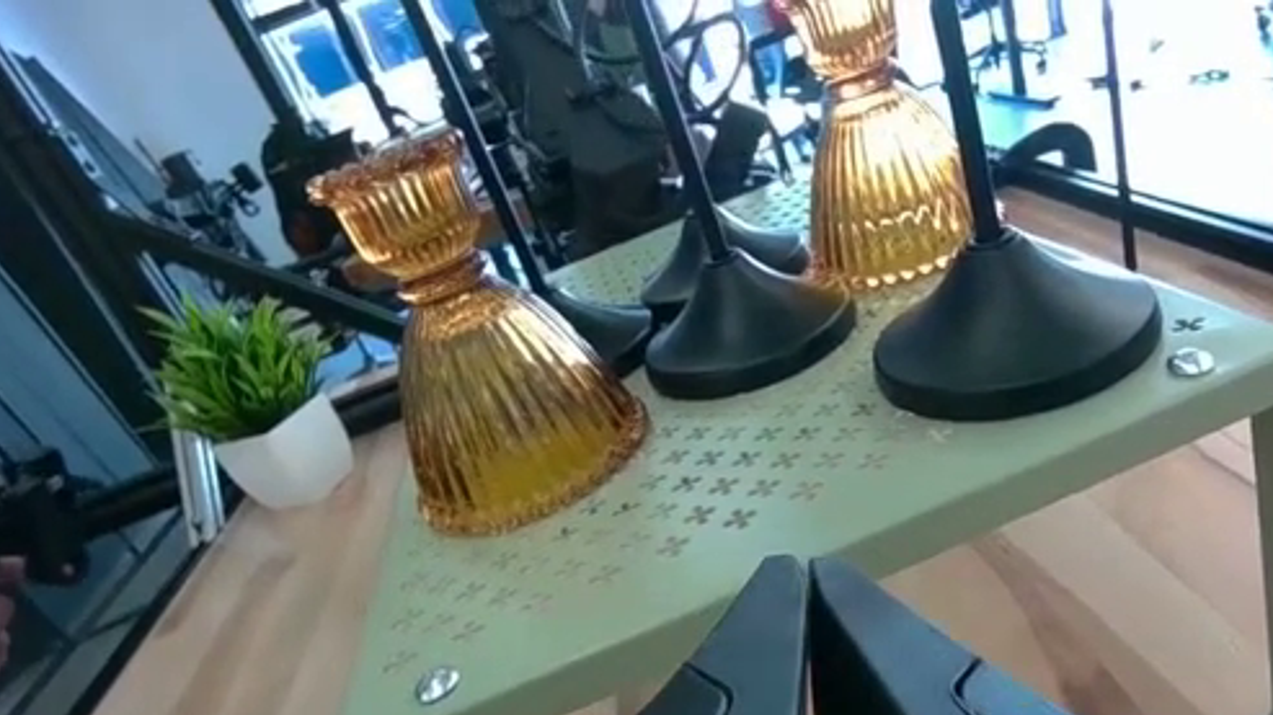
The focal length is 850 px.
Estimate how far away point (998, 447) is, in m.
0.178
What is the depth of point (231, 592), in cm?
56.7
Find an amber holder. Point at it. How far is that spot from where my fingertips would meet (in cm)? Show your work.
Where the fingertips would meet: at (822, 602), depth ~ 10.9 cm
Amber holder: at (522, 411), depth ~ 21.0 cm
Ahead = object depth - fingertip depth = 21.0 - 10.9 = 10.1 cm
Right of the fingertips ~ -6.5 cm
Down from the fingertips ~ -3.0 cm
Straight-line distance = sqrt(ahead**2 + right**2 + down**2) = sqrt(10.1**2 + (-6.5)**2 + (-3.0)**2) = 12.4 cm
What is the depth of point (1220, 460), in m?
0.357
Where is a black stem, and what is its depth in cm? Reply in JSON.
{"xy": [959, 60], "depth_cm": 17.8}
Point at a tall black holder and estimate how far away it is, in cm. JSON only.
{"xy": [1034, 331], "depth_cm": 18.6}
